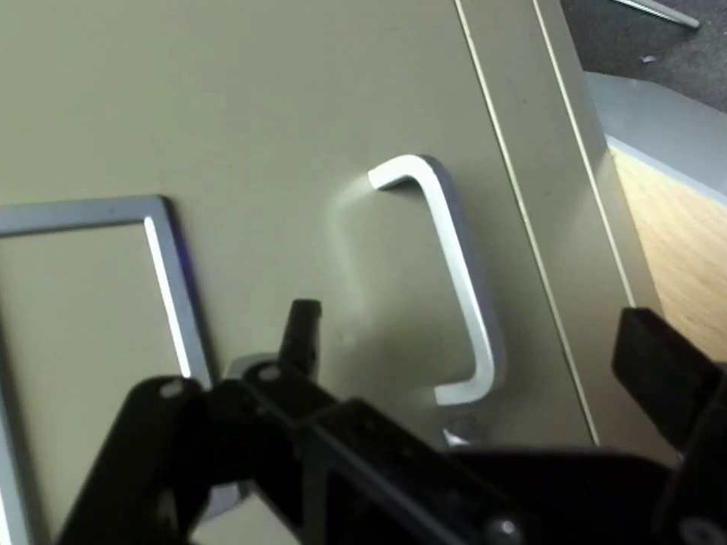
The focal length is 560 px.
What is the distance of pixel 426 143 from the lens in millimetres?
258

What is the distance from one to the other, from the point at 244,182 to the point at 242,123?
23mm

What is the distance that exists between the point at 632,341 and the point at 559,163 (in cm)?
20.2

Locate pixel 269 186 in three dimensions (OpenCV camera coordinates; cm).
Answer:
(-3.4, -3.1, 20.0)

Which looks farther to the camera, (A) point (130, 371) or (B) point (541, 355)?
(B) point (541, 355)

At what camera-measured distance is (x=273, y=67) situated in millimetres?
212

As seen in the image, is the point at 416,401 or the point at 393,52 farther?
the point at 393,52

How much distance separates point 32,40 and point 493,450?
0.170 m

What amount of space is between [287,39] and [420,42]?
7.9cm

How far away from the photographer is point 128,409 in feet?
0.333

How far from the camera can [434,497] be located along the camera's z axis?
2.94 inches

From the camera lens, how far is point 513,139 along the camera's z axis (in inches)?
11.99

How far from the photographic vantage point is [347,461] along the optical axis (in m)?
0.085

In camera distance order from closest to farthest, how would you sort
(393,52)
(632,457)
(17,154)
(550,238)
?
(632,457)
(17,154)
(393,52)
(550,238)

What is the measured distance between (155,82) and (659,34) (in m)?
1.256

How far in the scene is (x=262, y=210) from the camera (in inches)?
7.70

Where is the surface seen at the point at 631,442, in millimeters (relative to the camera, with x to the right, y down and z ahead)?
(146, 93, 307)

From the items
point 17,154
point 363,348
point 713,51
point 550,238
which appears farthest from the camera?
point 713,51

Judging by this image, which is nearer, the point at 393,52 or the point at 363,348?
the point at 363,348

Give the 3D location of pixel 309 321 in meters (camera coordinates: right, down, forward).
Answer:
(-0.014, 0.013, 0.142)

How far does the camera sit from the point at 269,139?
8.04 inches

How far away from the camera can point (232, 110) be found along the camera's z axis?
0.198 metres

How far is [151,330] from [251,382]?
67mm
